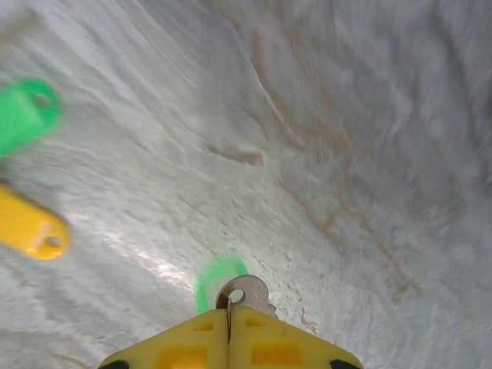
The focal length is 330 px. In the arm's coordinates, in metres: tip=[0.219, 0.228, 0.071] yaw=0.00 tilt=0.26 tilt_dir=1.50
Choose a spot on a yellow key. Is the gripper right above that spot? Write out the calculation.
Yellow key: pixel (12, 219)
Going straight down, the gripper lands at: (225, 254)
Gap right in the picture ≈ -0.094 m
Gap up in the picture ≈ 0.020 m
Picture right, in the arm's axes = (cos(yaw), sin(yaw)) = (cos(0.00), sin(0.00)) = (1.000, 0.000)
Picture up, in the arm's axes = (-sin(yaw), cos(yaw)) = (0.000, 1.000)
Move = gap right · picture right + gap up · picture up = -0.094 · (1.000, 0.000) + 0.020 · (0.000, 1.000) = (-0.094, 0.020) m
New position = tip + move = (0.219, 0.228) + (-0.094, 0.020) = (0.125, 0.248) m
Distance to move = √((-0.094)² + 0.020²) = 0.096 m
Lined up (within 0.02 m)? 0.096 ≥ 0.02, so no
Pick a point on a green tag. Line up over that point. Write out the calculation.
Green tag: pixel (215, 280)
Going straight down, the gripper lands at: (225, 254)
Gap right in the picture ≈ -0.005 m
Gap up in the picture ≈ -0.013 m
Picture right, in the arm's axes = (cos(yaw), sin(yaw)) = (cos(0.00), sin(0.00)) = (1.000, 0.000)
Picture up, in the arm's axes = (-sin(yaw), cos(yaw)) = (0.000, 1.000)
Move = gap right · picture right + gap up · picture up = -0.005 · (1.000, 0.000) + (-0.013) · (0.000, 1.000) = (-0.005, -0.013) m
New position = tip + move = (0.219, 0.228) + (-0.005, -0.013) = (0.214, 0.215) m
Distance to move = √((-0.005)² + (-0.013)²) = 0.014 m
Lined up before moving (within 0.02 m)? 0.014 < 0.02, so yes
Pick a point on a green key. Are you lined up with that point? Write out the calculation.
Green key: pixel (7, 118)
Going straight down, the gripper lands at: (225, 254)
Gap right in the picture ≈ -0.089 m
Gap up in the picture ≈ 0.063 m
Picture right, in the arm's axes = (cos(yaw), sin(yaw)) = (cos(0.00), sin(0.00)) = (1.000, 0.000)
Picture up, in the arm's axes = (-sin(yaw), cos(yaw)) = (0.000, 1.000)
Move = gap right · picture right + gap up · picture up = -0.089 · (1.000, 0.000) + 0.063 · (0.000, 1.000) = (-0.089, 0.063) m
New position = tip + move = (0.219, 0.228) + (-0.089, 0.063) = (0.130, 0.291) m
Distance to move = √((-0.089)² + 0.063²) = 0.109 m
Lined up (within 0.02 m)? 0.109 ≥ 0.02, so no
